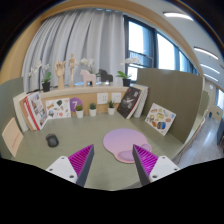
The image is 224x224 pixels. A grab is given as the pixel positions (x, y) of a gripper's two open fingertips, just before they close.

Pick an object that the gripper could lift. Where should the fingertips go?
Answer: [[45, 142], [59, 139]]

